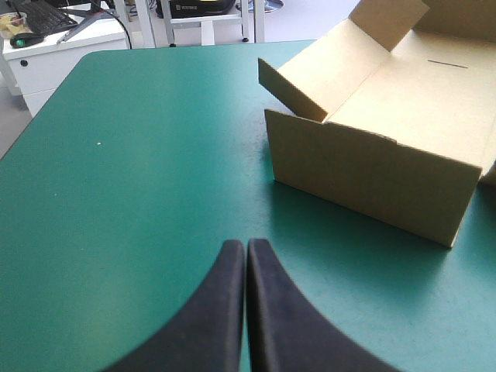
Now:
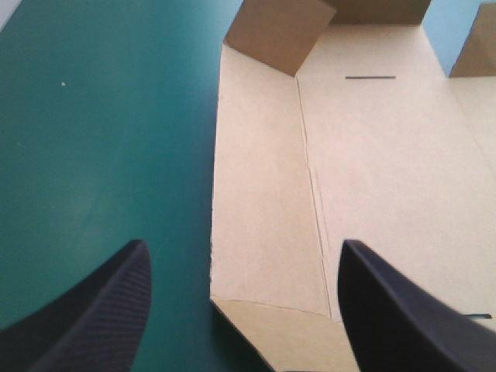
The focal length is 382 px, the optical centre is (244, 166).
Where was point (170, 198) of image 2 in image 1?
[196, 238]
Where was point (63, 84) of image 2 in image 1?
[98, 143]
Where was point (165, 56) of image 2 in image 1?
[191, 118]
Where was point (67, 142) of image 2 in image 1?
[99, 191]
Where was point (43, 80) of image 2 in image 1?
[81, 141]
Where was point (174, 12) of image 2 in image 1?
[199, 85]
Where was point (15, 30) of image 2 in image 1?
[58, 104]
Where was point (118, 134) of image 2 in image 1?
[147, 183]
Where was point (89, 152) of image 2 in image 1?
[119, 199]
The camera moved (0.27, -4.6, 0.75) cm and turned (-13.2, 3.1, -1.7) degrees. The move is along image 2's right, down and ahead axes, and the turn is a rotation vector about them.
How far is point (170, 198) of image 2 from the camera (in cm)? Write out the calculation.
In image 1: (196, 238)
Lens distortion: small
Without the rotation = (196, 238) rotated by (13.2, -3.1, 1.7) degrees = (175, 148)
Disparity in y = 148 - 198 = -50 px
Pixels from centre = 148 - 166 = -18 px
Depth = (focal length · move down - pixels from centre · move ahead) / disparity = (382 · (-4.6) - (-18) · 0.75) / (-50) = (-1757.2 - (-13.5)) / (-50) = -1743.7 / (-50) = 34.9 cm
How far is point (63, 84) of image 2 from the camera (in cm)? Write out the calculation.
In image 1: (98, 143)
Lens distortion: small
Without the rotation = (98, 143) rotated by (13.2, -3.1, 1.7) degrees = (69, 45)
Disparity in y = 45 - 84 = -39 px
Pixels from centre = 45 - 166 = -121 px
Depth = (focal length · move down - pixels from centre · move ahead) / disparity = (382 · (-4.6) - (-121) · 0.75) / (-39) = (-1757.2 - (-90.75)) / (-39) = -1666.45 / (-39) = 42.7 cm
